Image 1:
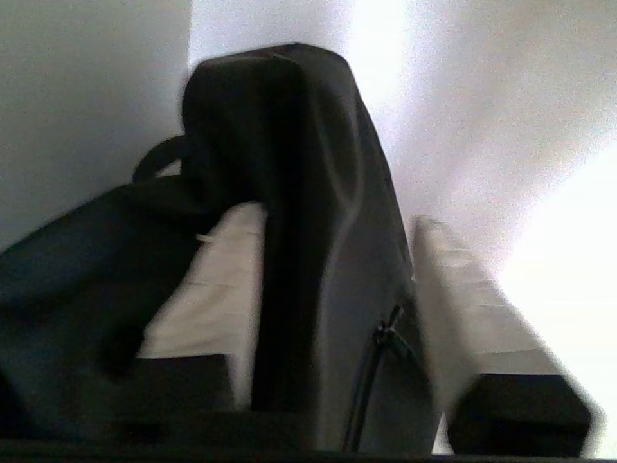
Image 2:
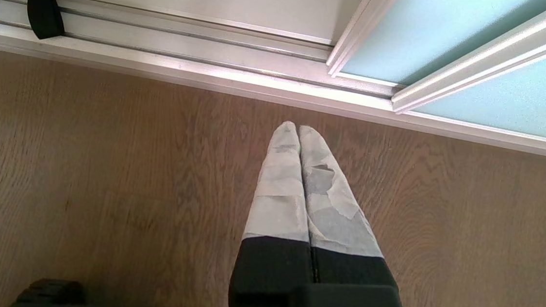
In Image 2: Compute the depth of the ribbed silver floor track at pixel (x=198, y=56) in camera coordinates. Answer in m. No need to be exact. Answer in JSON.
{"estimate_m": 0.54}
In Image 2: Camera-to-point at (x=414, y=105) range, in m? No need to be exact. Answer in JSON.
{"estimate_m": 0.49}
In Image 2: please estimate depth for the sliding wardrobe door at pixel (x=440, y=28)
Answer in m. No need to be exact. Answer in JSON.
{"estimate_m": 0.33}
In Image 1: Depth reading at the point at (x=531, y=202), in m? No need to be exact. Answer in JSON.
{"estimate_m": 0.37}
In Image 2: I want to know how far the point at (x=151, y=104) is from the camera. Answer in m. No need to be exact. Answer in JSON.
{"estimate_m": 0.61}
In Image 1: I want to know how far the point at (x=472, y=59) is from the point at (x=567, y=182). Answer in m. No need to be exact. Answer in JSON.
{"estimate_m": 0.13}
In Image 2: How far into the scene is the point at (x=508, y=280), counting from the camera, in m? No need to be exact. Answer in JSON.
{"estimate_m": 0.64}
